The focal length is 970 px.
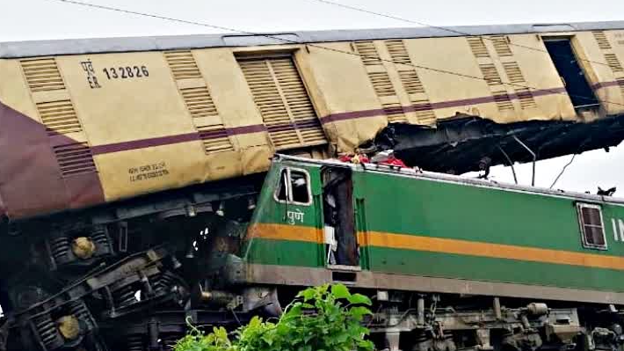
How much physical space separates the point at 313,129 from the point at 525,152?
4.66 metres

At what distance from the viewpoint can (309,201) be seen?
12256mm

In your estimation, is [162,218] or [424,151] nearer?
[162,218]

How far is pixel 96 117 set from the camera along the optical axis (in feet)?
39.8

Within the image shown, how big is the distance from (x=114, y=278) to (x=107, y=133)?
1774 mm

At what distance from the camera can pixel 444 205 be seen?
1335 cm

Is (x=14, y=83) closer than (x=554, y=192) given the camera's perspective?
Yes

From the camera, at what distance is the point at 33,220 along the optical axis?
1174cm

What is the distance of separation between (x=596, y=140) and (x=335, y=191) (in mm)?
7184

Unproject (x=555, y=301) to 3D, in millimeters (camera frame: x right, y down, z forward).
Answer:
(3641, 1887, 14253)

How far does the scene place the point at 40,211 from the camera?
11598 mm

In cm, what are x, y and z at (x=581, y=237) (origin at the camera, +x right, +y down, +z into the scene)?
(420, 96, 1481)

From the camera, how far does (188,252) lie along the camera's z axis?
42.1 feet

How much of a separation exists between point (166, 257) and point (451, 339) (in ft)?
13.1

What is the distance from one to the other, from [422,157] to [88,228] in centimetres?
551

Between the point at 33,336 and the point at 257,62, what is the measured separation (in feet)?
15.9

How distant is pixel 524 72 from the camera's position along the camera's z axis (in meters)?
16.0

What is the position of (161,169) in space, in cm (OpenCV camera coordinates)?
(-186, -8, 1223)

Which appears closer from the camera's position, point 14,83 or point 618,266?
point 14,83

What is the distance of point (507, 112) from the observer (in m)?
15.6

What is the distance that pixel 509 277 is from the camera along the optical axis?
13.7 metres
